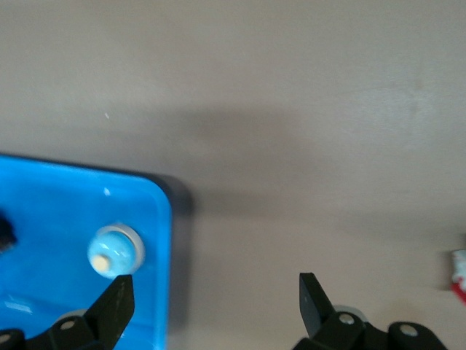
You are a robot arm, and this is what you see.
With the camera's leftward direction counted as positive, is the sideways correction the gripper needs to line up with the bell positive or negative?
=> positive
If a vertical line through the gripper splits the frame and I delete the piece holding the bell, is it the right or left piece that gets deleted?
=> left
